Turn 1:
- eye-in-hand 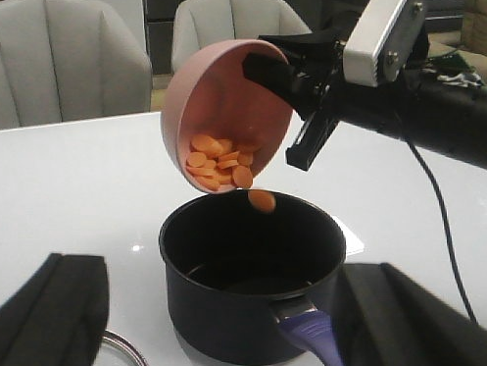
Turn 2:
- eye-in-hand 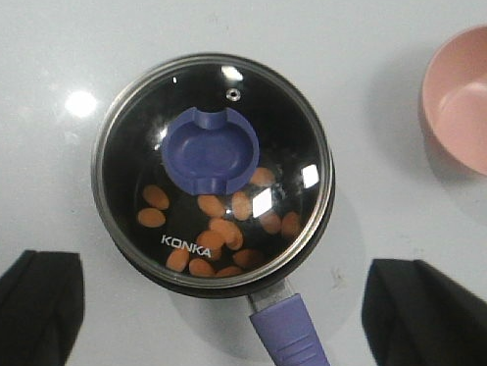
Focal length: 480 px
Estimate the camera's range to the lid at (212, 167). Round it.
~30 cm
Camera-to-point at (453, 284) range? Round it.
~9 cm
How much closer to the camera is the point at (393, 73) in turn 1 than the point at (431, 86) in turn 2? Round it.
12 cm
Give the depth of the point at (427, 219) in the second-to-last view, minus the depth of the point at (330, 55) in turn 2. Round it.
17 cm
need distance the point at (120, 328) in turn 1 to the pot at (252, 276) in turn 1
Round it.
~14 cm
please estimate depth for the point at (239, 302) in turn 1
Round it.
~38 cm
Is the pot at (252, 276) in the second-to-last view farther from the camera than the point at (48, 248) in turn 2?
Yes
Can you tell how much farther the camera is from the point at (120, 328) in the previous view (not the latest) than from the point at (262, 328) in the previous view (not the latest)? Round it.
~7 cm
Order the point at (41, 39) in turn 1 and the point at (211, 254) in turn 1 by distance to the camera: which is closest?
The point at (211, 254) in turn 1
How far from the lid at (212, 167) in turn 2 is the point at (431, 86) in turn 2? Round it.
~23 cm
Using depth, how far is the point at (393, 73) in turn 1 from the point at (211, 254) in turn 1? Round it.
~30 cm
